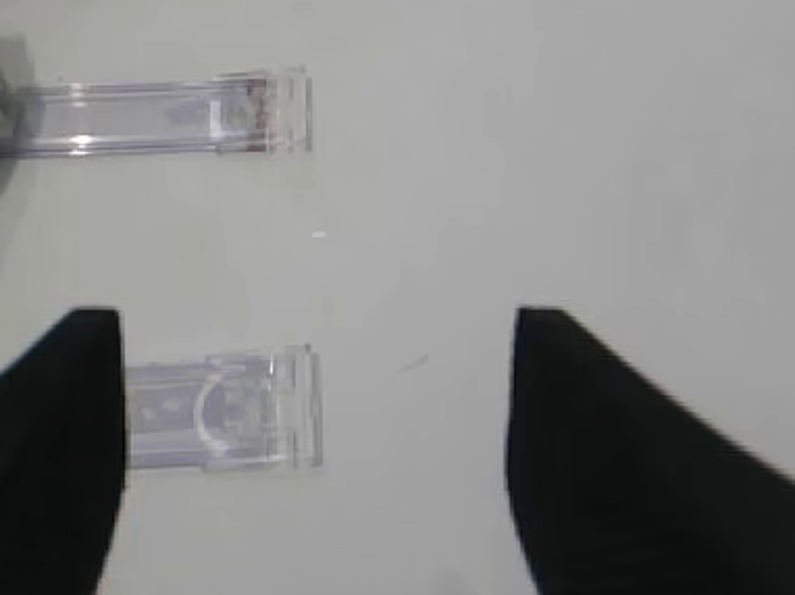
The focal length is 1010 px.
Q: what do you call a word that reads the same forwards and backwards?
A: It's called a palindrome.
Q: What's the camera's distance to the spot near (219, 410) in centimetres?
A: 31.1
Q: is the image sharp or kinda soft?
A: It's a bit soft, with fine details looking blurry.
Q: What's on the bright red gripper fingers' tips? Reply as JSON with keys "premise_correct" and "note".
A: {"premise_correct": false, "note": "The gripper fingers are black, not red, and nothing is plainly visible on their tips."}
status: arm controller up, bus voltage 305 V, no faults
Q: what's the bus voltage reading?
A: The bus voltage is 305 V.
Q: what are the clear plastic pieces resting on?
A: They're resting on a pale, plain surface.
